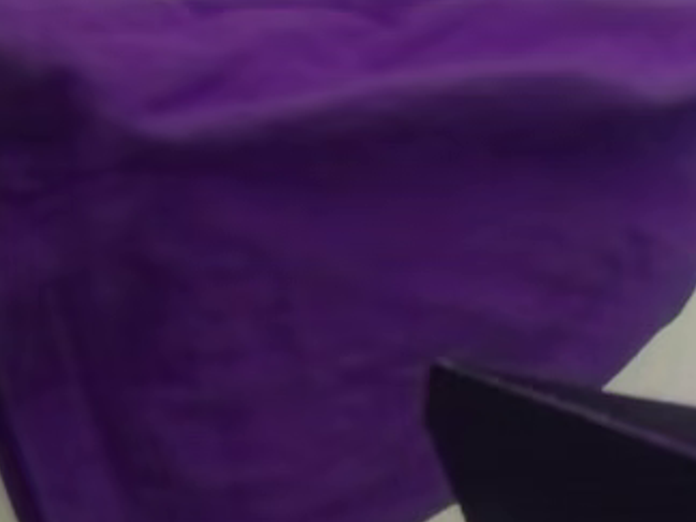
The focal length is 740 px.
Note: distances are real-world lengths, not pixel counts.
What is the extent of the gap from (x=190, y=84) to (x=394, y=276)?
9.1 centimetres

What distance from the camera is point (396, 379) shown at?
0.252 m

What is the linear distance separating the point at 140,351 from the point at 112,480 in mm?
42

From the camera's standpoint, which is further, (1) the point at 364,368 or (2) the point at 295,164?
(1) the point at 364,368

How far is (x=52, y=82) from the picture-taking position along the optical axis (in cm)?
18.0

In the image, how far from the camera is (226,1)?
8.76 inches

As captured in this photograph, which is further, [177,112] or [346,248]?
[346,248]

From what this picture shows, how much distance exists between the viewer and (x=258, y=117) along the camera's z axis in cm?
19.7

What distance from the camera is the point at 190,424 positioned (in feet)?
0.723

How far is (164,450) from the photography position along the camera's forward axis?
8.55 inches

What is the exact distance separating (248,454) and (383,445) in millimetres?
53

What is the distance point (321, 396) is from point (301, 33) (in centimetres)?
11.8

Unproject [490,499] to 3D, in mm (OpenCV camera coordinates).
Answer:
(20, 32, 95)

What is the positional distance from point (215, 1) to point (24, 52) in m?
0.068

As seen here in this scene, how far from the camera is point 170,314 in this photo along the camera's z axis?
212mm

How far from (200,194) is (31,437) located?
8.6 centimetres

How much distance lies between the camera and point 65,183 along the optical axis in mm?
191

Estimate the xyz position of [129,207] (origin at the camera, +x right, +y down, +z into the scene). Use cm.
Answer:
(-6.0, -1.5, 19.9)

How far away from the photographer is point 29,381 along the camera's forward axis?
0.193 meters

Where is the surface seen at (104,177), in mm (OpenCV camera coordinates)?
(-66, -23, 193)
